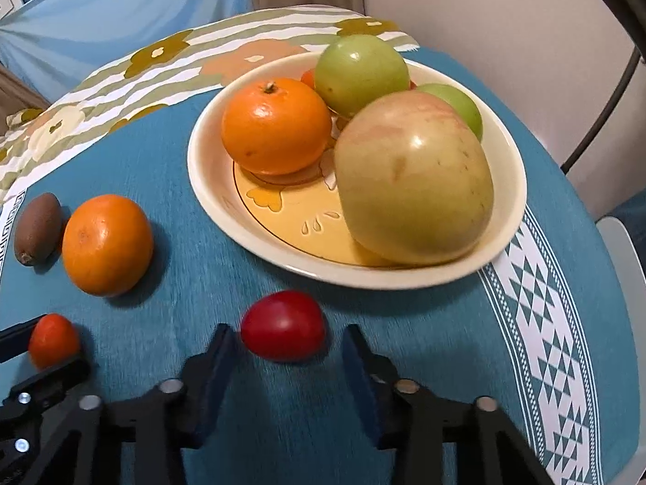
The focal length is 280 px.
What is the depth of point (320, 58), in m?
0.13
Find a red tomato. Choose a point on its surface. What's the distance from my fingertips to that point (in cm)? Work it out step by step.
Where the fingertips would meet: pixel (288, 338), depth: about 12.9 cm
Red tomato: pixel (284, 327), depth: about 10.6 cm
Ahead = object depth - fingertip depth = 10.6 - 12.9 = -2.3 cm
Right of the fingertips: about -0.2 cm
Down from the fingertips: about -1.1 cm
Straight-line distance = sqrt(ahead^2 + right^2 + down^2) = sqrt((-2.3)^2 + (-0.2)^2 + (-1.1)^2) = 2.6 cm
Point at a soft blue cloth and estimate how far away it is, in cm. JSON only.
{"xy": [289, 468], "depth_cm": 10.1}
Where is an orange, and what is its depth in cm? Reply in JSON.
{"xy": [107, 237], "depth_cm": 11.9}
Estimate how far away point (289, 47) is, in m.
0.60
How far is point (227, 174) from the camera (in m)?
0.16
